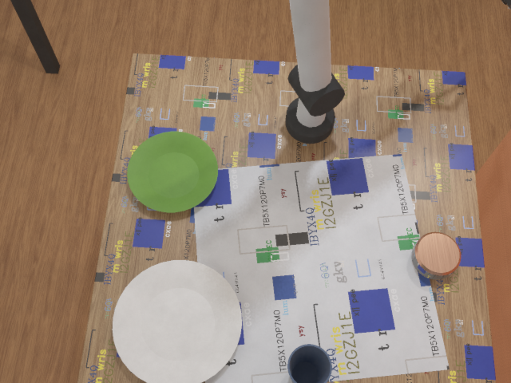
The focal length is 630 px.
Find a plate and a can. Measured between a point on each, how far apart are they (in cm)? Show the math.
Plate: pixel (172, 171), depth ≈ 124.6 cm
Can: pixel (436, 255), depth ≈ 114.9 cm
Gap across the image ≈ 52.1 cm
Depth gap = 124.6 − 114.9 = 9.7 cm
Total distance = √(gap across the image² + depth gap²) = √(52.1² + 9.7²) = 53.0 cm
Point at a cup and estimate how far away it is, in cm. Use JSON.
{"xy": [309, 365], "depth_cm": 109.4}
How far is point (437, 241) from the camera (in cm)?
116.1
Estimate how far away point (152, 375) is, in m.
1.071
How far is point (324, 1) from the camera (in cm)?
90.9
